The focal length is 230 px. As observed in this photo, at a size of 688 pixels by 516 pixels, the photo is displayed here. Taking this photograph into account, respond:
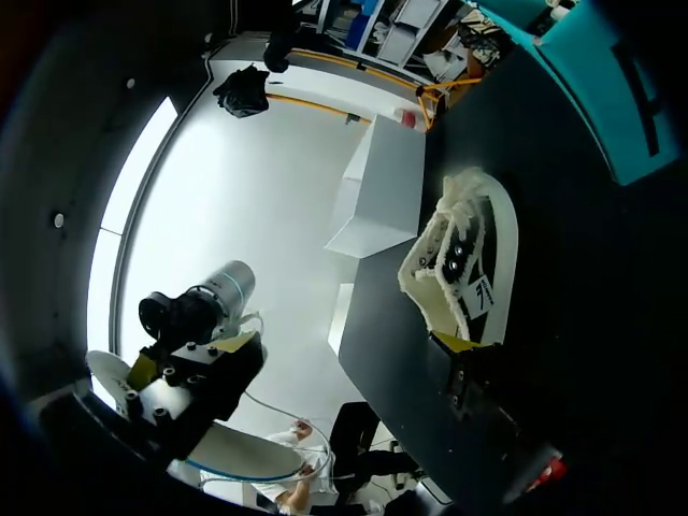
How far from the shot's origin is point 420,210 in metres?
0.460

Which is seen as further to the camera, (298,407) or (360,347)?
(298,407)

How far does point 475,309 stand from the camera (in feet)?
0.613

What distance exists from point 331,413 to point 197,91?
353.5cm

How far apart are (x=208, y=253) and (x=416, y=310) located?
1632 mm

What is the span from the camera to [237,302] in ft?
1.216

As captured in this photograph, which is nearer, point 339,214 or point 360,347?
point 360,347

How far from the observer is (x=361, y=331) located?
61.7cm

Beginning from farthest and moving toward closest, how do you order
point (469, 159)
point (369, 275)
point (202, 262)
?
point (202, 262) > point (369, 275) > point (469, 159)

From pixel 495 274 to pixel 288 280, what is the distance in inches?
61.03

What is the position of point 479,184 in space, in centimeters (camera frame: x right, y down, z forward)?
(15.8, -8.5, 22.4)

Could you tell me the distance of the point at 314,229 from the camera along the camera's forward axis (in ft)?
5.622

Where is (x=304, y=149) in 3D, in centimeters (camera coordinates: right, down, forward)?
(-35.8, -91.4, 177.0)

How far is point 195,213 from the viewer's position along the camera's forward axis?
1.507 meters

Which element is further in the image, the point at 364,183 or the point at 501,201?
the point at 364,183

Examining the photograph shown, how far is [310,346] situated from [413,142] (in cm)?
153.2

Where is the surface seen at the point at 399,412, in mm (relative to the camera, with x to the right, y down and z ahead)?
(92, 272, 318)

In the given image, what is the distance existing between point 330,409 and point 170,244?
1883 mm

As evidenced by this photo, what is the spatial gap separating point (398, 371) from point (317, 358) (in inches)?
54.63

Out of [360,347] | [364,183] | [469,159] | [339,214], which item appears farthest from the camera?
[339,214]

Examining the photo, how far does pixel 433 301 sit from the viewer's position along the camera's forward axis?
25.3cm

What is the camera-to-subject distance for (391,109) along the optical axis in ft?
6.431

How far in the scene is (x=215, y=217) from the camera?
5.067 feet
